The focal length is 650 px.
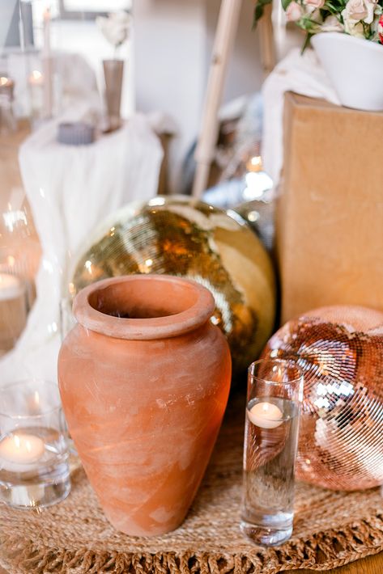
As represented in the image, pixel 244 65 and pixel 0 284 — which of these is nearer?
pixel 0 284

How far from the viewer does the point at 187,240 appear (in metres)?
1.17

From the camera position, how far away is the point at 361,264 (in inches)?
46.3

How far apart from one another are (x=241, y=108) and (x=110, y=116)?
51 cm

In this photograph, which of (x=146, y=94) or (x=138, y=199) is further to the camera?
(x=146, y=94)

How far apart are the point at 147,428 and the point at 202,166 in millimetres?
1044

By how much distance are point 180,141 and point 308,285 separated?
1893 mm

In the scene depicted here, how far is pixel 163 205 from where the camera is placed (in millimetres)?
1233

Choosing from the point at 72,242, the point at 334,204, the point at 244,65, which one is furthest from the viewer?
the point at 244,65

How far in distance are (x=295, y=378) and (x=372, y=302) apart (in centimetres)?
36

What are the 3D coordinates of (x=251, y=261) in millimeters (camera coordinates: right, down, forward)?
(112, -48, 1221)

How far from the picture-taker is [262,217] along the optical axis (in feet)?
4.83

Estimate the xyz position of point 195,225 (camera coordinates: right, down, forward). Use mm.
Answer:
(7, -112, 1193)

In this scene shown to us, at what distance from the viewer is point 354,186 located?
113cm

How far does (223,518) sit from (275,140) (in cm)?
77

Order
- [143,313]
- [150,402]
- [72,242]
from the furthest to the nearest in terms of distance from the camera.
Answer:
[72,242], [143,313], [150,402]

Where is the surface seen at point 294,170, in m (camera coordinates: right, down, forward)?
(0.18, -0.21, 1.17)

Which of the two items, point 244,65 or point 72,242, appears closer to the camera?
point 72,242

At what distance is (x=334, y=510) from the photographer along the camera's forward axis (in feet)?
3.23

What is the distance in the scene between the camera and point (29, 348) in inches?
56.6

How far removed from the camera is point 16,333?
1.45 meters

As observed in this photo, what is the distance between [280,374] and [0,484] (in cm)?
47

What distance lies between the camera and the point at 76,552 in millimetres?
900
